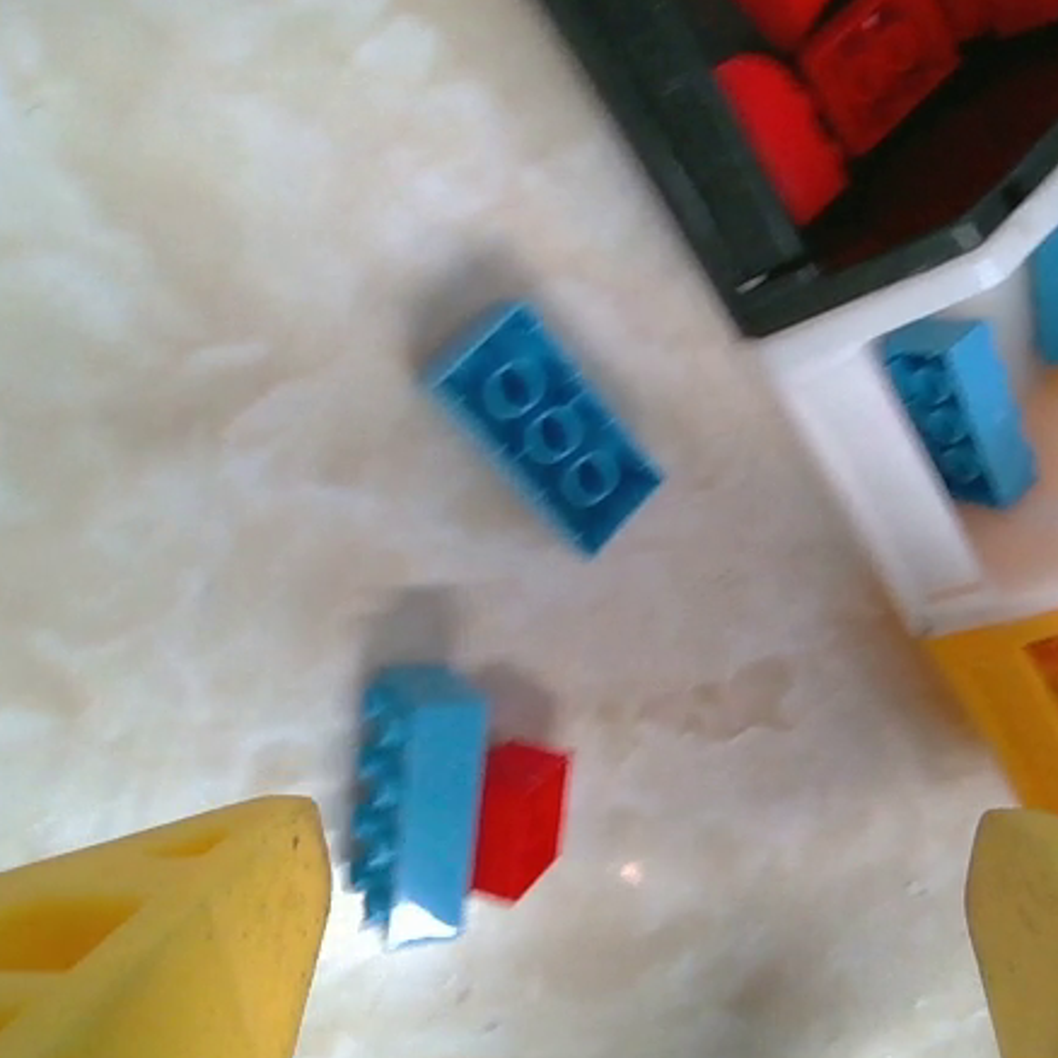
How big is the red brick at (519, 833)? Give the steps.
Real span: about 4.1 cm
Edges: (511, 901), (531, 745)
Apparent span = sqrt((531 - 511)^2 + (901 - 745)^2) = 157 px
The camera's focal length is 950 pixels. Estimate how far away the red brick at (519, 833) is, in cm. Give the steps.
Depth = focal length * real span / apparent span = 950 * 4.1 / 157 = 24.8 cm
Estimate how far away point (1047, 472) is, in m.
0.322
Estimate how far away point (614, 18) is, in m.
0.217
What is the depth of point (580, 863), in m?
0.295
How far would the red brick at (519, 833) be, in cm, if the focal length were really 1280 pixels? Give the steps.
Depth = focal length * real span / apparent span = 1280 * 4.1 / 157 = 33.4 cm
